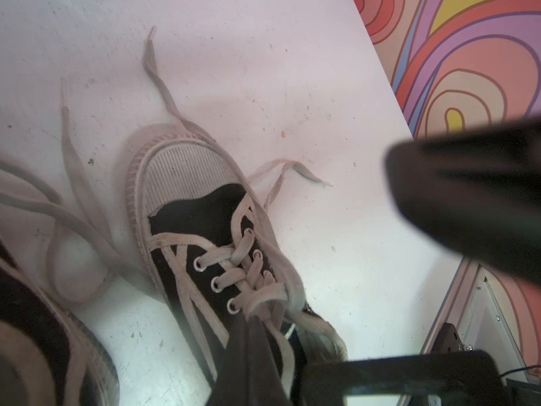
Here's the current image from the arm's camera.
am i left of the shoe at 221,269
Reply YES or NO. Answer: NO
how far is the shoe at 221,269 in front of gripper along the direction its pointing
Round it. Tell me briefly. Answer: Close to 5 centimetres.
